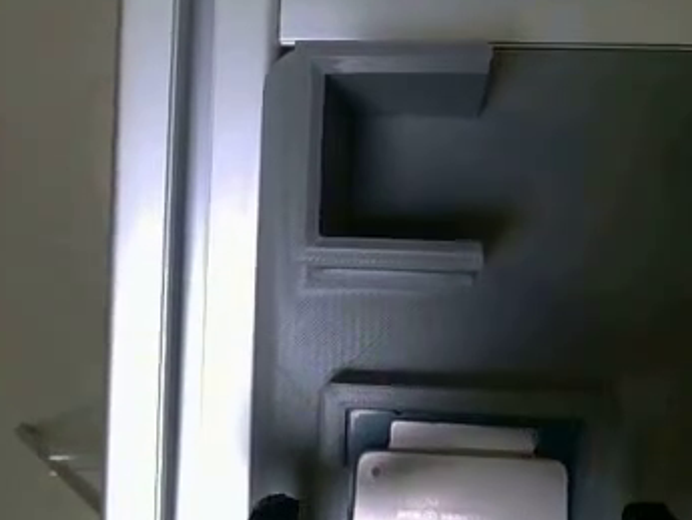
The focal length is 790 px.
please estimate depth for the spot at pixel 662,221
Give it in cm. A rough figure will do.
16cm from the camera.
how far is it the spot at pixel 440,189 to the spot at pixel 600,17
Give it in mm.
Straight line: 50mm.
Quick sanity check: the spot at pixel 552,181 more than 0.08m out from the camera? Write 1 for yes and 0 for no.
1
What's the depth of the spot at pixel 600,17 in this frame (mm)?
The spot at pixel 600,17 sits about 166mm away.
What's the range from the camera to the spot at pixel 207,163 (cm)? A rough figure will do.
It's about 18cm away.
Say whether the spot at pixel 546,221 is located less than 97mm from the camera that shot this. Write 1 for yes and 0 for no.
0
